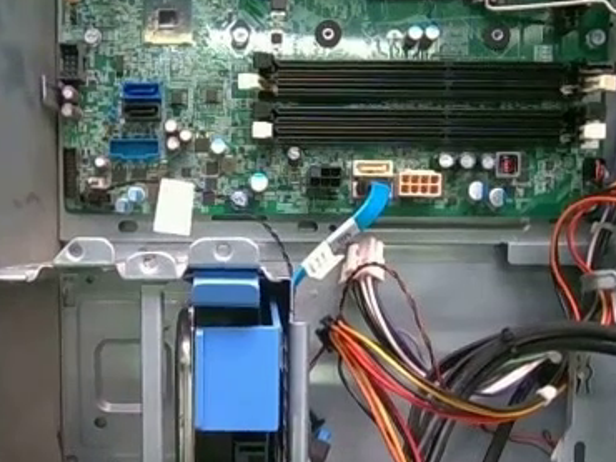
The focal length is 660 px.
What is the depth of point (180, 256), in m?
0.17
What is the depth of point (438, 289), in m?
0.31
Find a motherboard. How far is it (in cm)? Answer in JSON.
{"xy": [282, 47], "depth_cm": 29.6}
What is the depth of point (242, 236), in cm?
30.7
